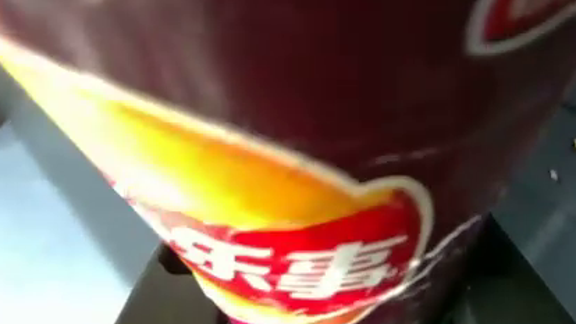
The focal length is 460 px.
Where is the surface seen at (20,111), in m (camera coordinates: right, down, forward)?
(-0.170, -0.032, 0.284)

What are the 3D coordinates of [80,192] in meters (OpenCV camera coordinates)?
(-0.120, 0.017, 0.260)

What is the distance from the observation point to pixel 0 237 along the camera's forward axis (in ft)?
0.843

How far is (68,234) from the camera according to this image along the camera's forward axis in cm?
25.1

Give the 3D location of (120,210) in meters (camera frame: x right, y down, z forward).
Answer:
(-0.092, 0.027, 0.248)

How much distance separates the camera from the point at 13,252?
9.89 inches

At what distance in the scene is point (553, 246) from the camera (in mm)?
214

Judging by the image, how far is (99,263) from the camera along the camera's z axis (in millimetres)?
240

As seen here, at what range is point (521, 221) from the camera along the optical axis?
220 millimetres

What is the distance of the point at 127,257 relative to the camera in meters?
0.237

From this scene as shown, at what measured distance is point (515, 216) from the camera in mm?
221

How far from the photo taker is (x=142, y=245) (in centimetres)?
23.7
